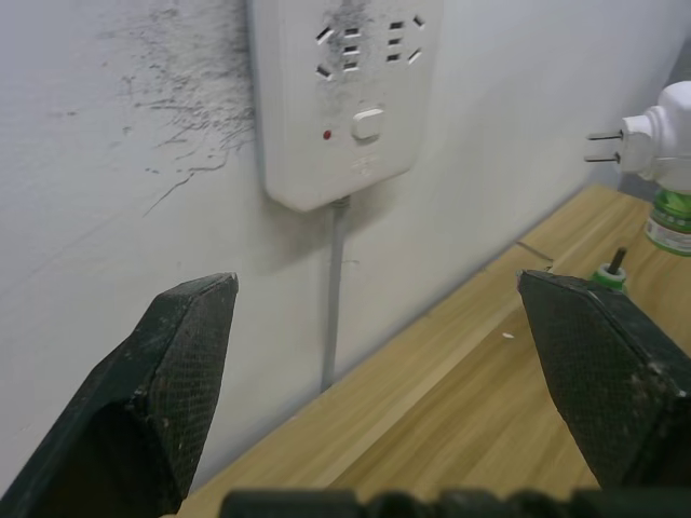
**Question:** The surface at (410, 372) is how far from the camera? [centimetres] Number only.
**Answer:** 32.3

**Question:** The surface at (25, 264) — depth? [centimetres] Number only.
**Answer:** 14.9

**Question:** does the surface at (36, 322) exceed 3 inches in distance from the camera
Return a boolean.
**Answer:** True

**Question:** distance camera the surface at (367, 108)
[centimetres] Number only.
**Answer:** 18.4

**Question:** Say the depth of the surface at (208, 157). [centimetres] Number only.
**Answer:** 17.6

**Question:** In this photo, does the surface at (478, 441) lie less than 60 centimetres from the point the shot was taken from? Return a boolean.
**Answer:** True

